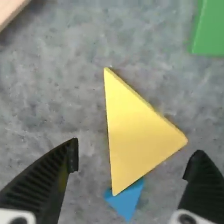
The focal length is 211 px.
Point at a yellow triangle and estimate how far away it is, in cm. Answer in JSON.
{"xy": [134, 135], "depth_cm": 14.1}
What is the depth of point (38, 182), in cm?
9.1
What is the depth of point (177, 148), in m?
0.14
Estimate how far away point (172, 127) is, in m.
0.14
